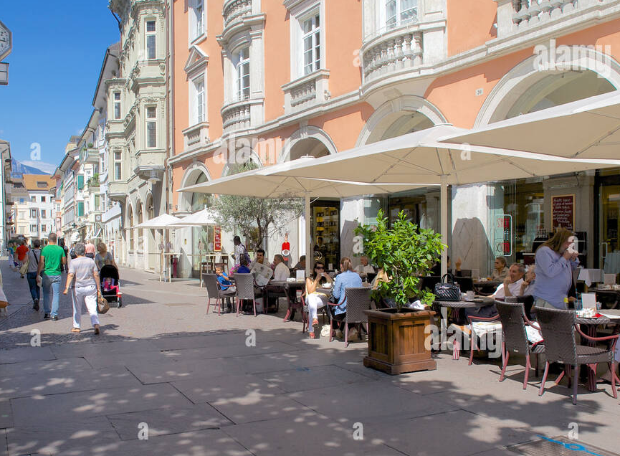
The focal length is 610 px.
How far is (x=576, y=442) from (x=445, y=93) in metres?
9.73

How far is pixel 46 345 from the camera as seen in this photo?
9.84 m

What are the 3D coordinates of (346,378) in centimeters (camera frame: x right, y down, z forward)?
(42, 180, 761)

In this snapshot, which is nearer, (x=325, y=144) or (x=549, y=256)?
(x=549, y=256)

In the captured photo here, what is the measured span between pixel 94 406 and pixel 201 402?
1.08m

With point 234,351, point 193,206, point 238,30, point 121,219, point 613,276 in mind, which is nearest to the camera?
point 234,351

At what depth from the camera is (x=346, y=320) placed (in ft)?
32.1

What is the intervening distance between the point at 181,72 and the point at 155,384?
22.3 m

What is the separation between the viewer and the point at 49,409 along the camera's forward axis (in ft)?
20.1

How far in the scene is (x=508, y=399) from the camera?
22.0 feet

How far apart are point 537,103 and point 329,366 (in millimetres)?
8173

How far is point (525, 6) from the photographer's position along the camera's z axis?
39.5 feet

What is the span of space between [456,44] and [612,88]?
3.20m

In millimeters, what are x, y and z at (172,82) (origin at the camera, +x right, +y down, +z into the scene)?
(-6466, -6853, 27977)

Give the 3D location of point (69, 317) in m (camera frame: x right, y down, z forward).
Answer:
(-5.54, 2.06, 13.86)

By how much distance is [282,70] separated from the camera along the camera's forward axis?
1974 centimetres

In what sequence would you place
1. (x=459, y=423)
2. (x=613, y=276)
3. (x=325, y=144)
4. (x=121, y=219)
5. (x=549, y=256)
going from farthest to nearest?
1. (x=121, y=219)
2. (x=325, y=144)
3. (x=613, y=276)
4. (x=549, y=256)
5. (x=459, y=423)

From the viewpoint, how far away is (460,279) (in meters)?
12.4

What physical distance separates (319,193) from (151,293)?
8.04 m

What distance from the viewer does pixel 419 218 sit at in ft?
59.8

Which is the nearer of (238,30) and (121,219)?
(238,30)

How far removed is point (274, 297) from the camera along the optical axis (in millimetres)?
14270

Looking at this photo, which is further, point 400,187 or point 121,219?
point 121,219
